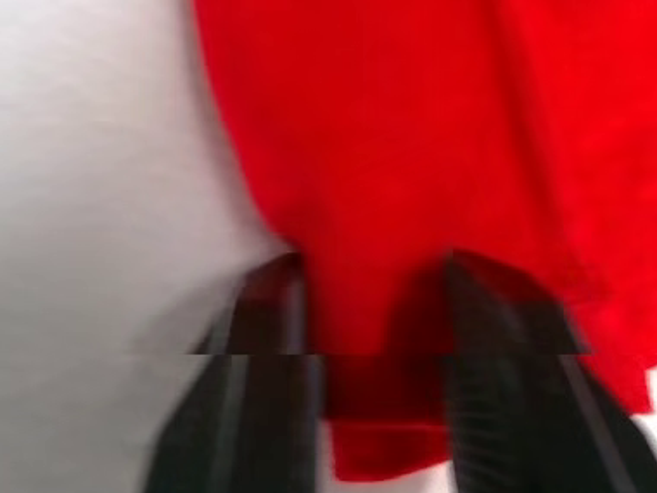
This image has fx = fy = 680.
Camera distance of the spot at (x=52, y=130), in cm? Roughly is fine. Depth: 10 cm.
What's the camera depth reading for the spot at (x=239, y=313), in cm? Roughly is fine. It's 8 cm away.
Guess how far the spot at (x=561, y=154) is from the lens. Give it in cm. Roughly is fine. Somewhere near 11 cm.
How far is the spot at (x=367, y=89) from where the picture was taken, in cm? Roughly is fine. 11 cm.
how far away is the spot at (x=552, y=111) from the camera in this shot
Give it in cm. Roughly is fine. It's 11 cm away.
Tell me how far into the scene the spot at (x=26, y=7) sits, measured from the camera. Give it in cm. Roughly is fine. The depth is 10 cm.
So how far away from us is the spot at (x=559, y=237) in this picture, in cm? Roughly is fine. 11 cm or so.
